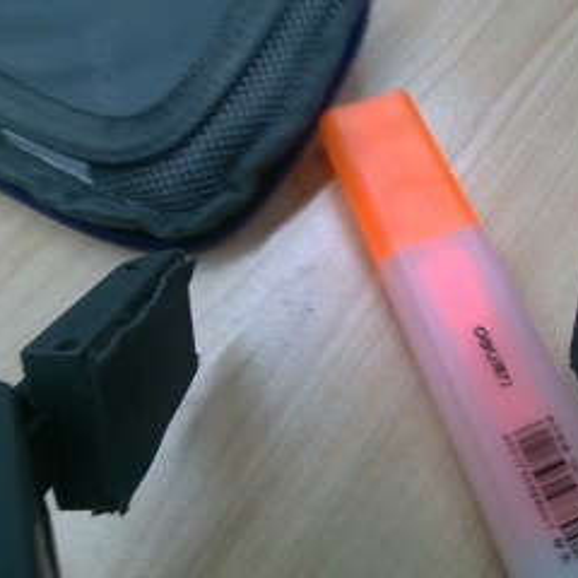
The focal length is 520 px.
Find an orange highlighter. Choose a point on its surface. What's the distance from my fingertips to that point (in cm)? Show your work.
Where the fingertips would meet: pixel (398, 298), depth ≈ 11.2 cm
Orange highlighter: pixel (562, 521), depth ≈ 9.2 cm
Forward = object depth − fingertip depth = 9.2 − 11.2 = -2.0 cm
Right of the fingertips ≈ 2.7 cm
Down from the fingertips ≈ 3.9 cm
Distance = √(forward² + right² + down²) = √((-2.0)² + 2.7² + 3.9²) = 5.1 cm
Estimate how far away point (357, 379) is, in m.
0.115
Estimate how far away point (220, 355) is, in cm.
11.7
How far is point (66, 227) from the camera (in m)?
0.129
